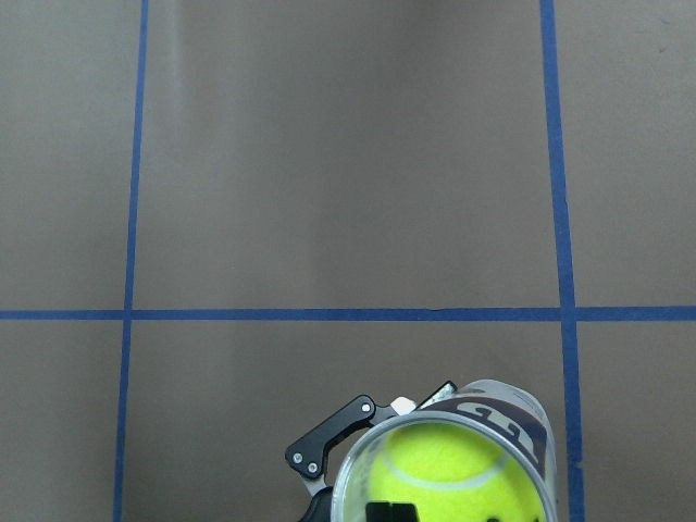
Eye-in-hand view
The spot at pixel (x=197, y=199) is 0.000 m above the table.
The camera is 0.392 m above the table.
